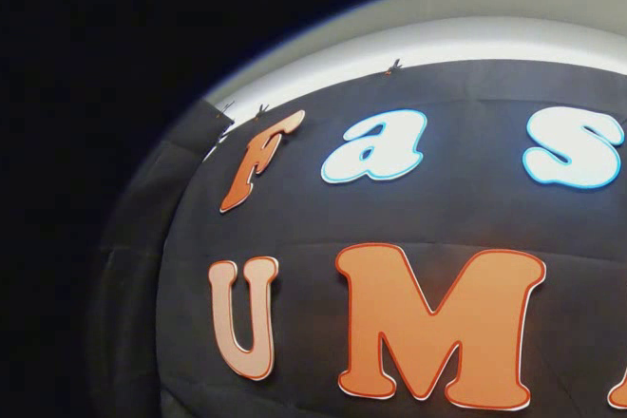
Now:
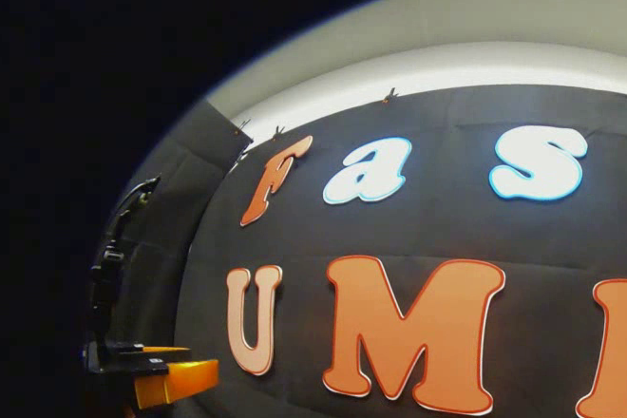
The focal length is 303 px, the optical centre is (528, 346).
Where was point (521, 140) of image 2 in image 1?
[554, 121]
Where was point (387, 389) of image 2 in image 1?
[415, 390]
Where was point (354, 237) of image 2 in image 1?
[365, 221]
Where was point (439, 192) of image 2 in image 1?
[465, 172]
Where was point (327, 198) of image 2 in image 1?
[326, 176]
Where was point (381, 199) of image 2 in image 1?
[395, 178]
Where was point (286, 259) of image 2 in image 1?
[281, 249]
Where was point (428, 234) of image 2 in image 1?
[456, 219]
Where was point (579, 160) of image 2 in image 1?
[617, 147]
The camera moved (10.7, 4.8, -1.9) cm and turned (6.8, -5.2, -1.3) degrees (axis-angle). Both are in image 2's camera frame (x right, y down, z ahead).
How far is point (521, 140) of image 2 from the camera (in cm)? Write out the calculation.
Same point in image 1: (554, 121)
Lens distortion: too large to triangulate
Estimated depth ≈ 46.7 cm
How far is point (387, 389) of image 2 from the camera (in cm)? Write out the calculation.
Same point in image 1: (415, 390)
Lens distortion: too large to triangulate
Estimated depth ≈ 51.0 cm
